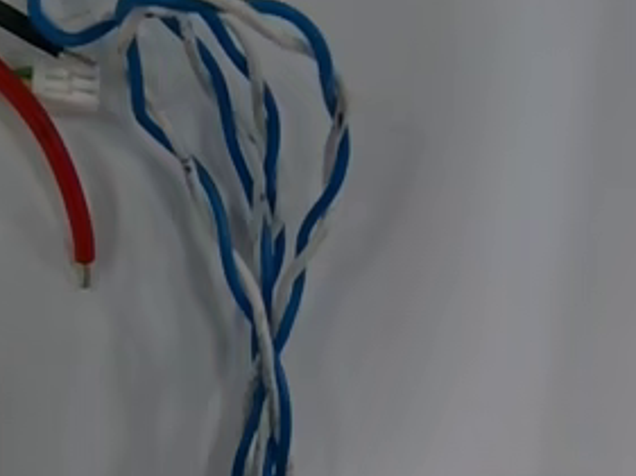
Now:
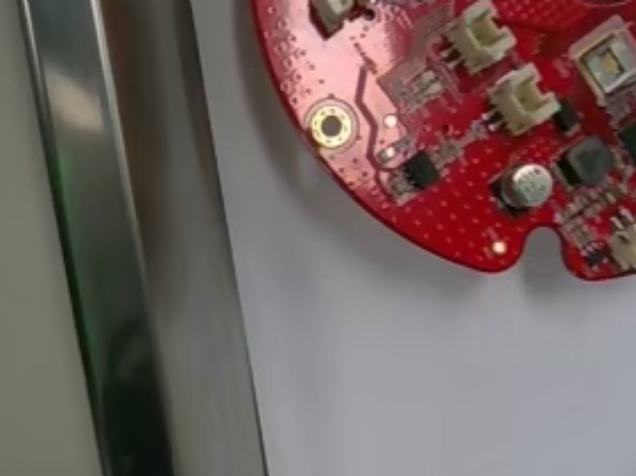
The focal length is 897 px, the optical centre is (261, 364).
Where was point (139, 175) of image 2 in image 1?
out of view
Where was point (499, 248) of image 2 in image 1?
out of view
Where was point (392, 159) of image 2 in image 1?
out of view
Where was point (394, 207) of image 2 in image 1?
out of view
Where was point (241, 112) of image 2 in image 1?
out of view
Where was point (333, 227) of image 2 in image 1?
out of view
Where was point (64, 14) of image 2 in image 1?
out of view
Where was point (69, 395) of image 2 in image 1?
out of view
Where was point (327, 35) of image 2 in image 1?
out of view
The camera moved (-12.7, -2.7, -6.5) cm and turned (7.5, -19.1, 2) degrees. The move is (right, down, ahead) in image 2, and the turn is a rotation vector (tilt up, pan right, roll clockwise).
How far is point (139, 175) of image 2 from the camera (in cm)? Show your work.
In image 1: out of view, so can't triangulate
Depth ≈ 12.5 cm
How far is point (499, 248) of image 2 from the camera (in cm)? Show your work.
In image 1: out of view, so can't triangulate
Depth ≈ 13.5 cm
